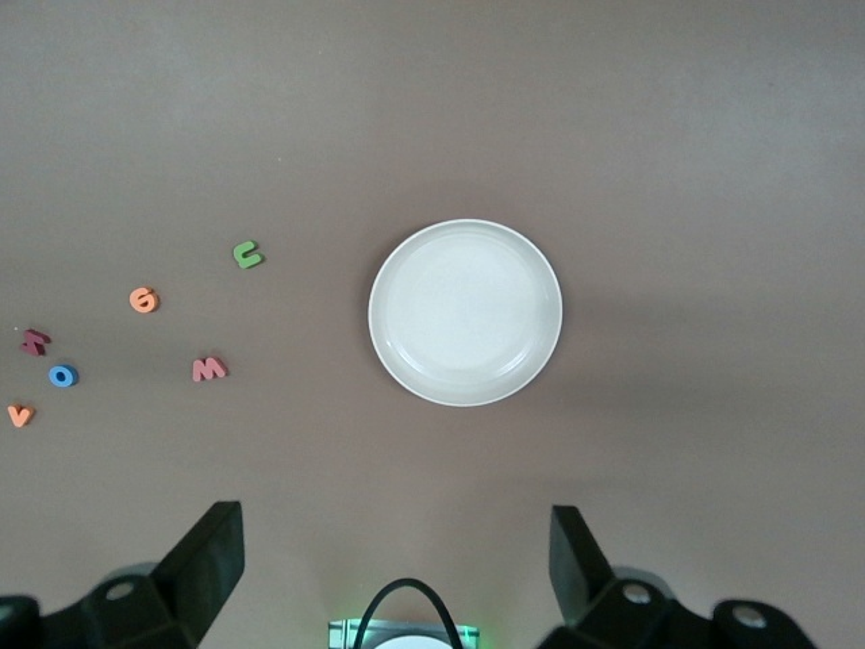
To fit around the beige plate @ 466,311, the fingers should spread two hundred millimetres.
The beige plate @ 466,311 is at a depth of five hundred fifty-six millimetres.
